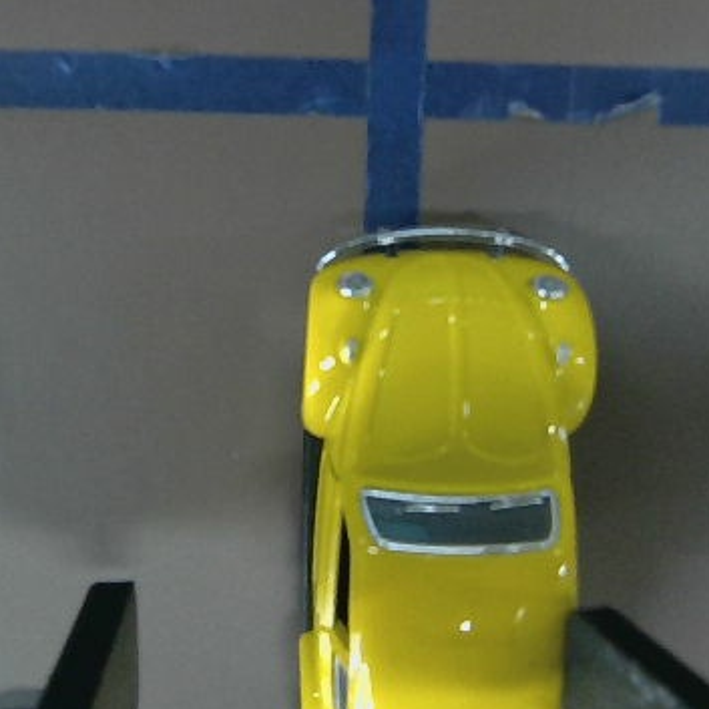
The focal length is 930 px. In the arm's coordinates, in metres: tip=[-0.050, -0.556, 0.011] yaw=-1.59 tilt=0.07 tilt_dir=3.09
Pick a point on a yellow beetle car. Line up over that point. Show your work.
Yellow beetle car: at (440, 485)
Where the gripper would land: (348, 622)
Error right in the picture ≈ 0.012 m
Error up in the picture ≈ 0.030 m
Picture right, in the arm's axes = (cos(yaw), sin(yaw)) = (cos(-1.59), sin(-1.59)) = (-0.019, -1.000)
Picture up, in the arm's axes = (-sin(yaw), cos(yaw)) = (1.000, -0.019)
Move = error right × picture right + error up × picture up = 0.012 × (-0.019, -1.000) + 0.030 × (1.000, -0.019) = (0.030, -0.013) m
New position = tip + move = (-0.050, -0.556) + (0.030, -0.013) = (-0.020, -0.569) m
Distance to move = √(0.030² + (-0.013)²) = 0.033 m
Lined up to begin with (within 0.02 m)? 0.033 ≥ 0.02, so no
